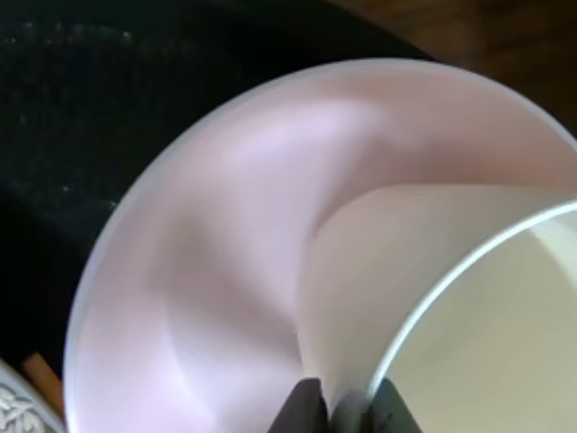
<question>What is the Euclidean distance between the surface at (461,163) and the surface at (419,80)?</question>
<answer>24 mm.</answer>
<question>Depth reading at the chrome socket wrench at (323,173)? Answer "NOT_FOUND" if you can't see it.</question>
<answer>NOT_FOUND</answer>
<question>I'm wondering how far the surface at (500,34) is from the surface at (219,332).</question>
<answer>111 mm.</answer>
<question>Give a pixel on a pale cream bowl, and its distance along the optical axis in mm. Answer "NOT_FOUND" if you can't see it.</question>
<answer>(199,283), 153 mm</answer>
